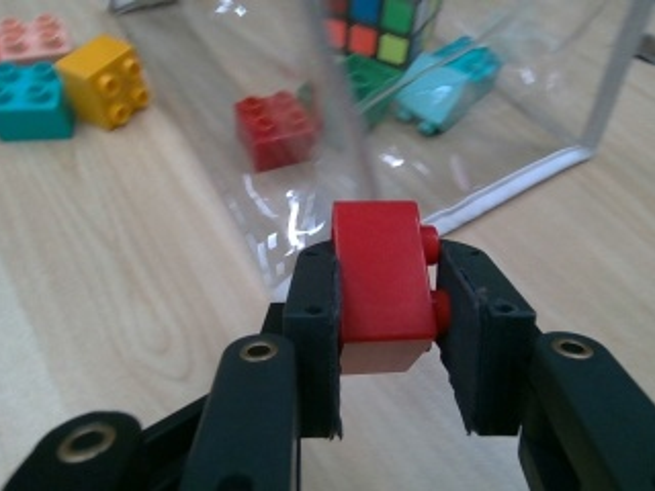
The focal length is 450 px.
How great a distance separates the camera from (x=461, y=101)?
9.65 inches

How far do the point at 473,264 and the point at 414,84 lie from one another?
179 mm

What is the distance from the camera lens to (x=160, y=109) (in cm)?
24.3

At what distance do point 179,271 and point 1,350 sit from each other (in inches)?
2.59

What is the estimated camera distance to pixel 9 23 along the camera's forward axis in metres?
0.238

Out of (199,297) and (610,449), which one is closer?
(610,449)

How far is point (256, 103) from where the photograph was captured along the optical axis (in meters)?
0.219

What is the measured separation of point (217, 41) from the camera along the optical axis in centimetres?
28.4

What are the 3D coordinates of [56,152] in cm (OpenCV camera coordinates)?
(-13.0, -4.5, 22.0)

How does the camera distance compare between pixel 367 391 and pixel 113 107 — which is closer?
pixel 367 391

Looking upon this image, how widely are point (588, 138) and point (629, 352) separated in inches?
4.88

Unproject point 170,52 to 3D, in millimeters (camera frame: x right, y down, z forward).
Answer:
(-94, -117, 273)

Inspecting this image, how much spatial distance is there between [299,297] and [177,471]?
3.1 centimetres

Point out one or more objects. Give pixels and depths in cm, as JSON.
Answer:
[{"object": "red brick", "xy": [383, 277], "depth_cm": 9.2}]

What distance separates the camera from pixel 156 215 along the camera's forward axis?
0.204 metres

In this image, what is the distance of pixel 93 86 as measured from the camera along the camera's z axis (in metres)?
0.210

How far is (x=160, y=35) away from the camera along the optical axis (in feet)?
0.925
